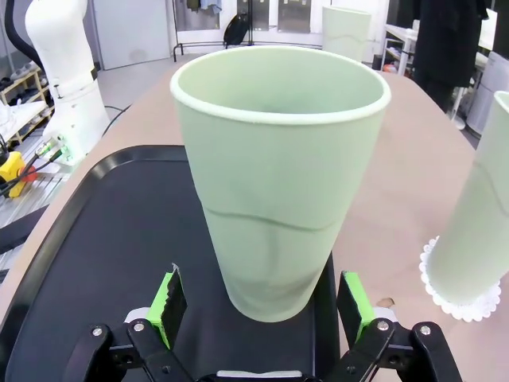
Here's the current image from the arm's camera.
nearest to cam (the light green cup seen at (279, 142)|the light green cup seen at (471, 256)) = light green cup seen at (279, 142)
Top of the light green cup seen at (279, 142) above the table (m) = 0.16
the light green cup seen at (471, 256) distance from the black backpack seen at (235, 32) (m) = 3.71
